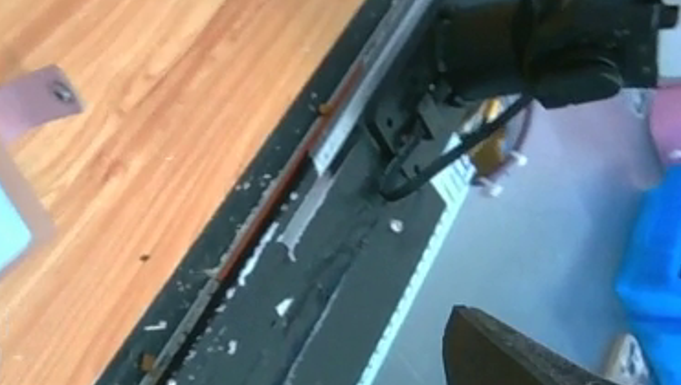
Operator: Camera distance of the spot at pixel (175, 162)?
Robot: About 37.9cm.
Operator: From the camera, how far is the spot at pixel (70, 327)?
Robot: About 33.0cm.
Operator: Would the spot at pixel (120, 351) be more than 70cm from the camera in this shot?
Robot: No.
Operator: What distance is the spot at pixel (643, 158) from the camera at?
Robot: About 84.9cm.
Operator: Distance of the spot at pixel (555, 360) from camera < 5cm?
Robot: No.
